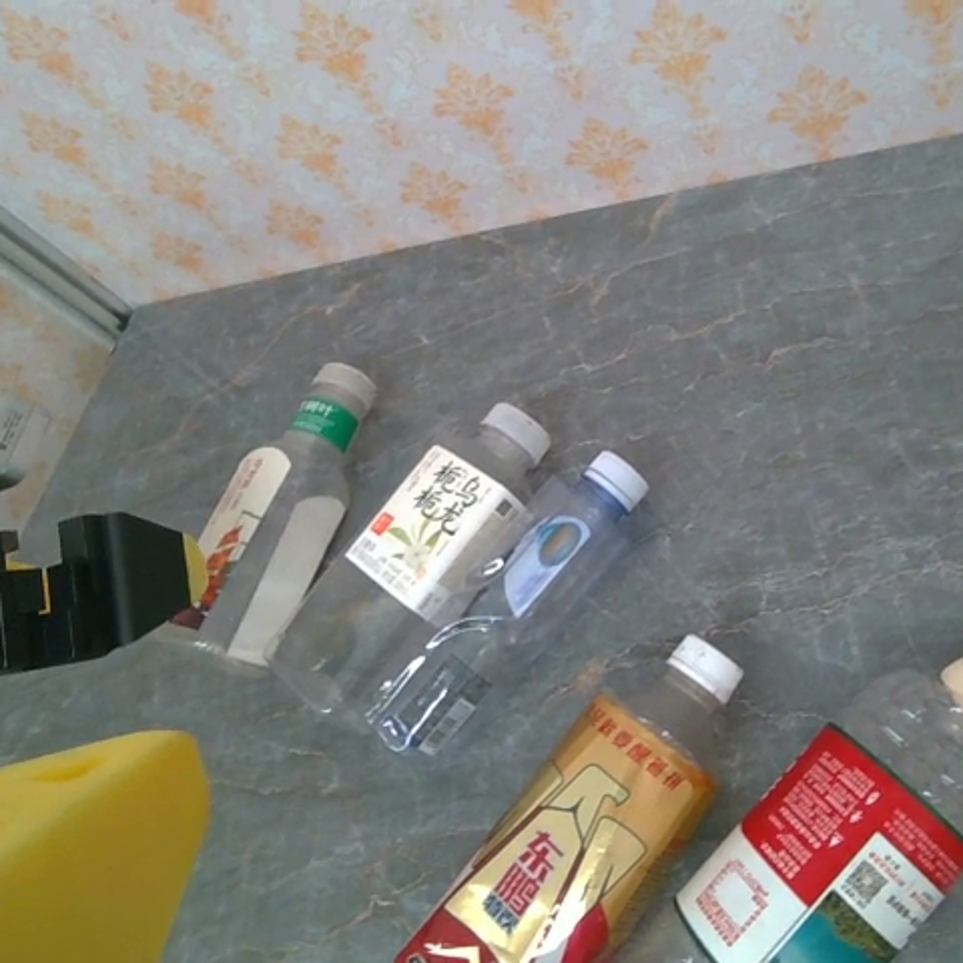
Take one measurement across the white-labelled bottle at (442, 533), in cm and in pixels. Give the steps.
True size ≈ 19.3 cm
Endpoints: (303, 697), (536, 424)
Apparent size = √((536 − 303)² + (697 − 424)²) = 359 px
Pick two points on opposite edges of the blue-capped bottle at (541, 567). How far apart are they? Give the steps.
True size ≈ 17.8 cm
Endpoints: (384, 739), (633, 469)
Apparent size = √((633 − 384)² + (739 − 469)²) = 367 px
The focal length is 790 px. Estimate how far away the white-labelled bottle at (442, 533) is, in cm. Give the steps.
Depth = focal length × true size ÷ apparent size = 790 × 19.3 ÷ 359 = 42.5 cm
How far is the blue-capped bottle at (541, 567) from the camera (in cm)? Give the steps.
Depth = focal length × true size ÷ apparent size = 790 × 17.8 ÷ 367 = 38.3 cm
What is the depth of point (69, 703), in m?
0.535
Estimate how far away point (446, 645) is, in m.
0.383
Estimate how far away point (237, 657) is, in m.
0.450
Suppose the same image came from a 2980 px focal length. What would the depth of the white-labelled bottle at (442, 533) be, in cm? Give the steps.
Depth = focal length × true size ÷ apparent size = 2980 × 19.3 ÷ 359 = 160.2 cm
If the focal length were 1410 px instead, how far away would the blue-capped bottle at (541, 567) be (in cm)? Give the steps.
Depth = focal length × true size ÷ apparent size = 1410 × 17.8 ÷ 367 = 68.4 cm
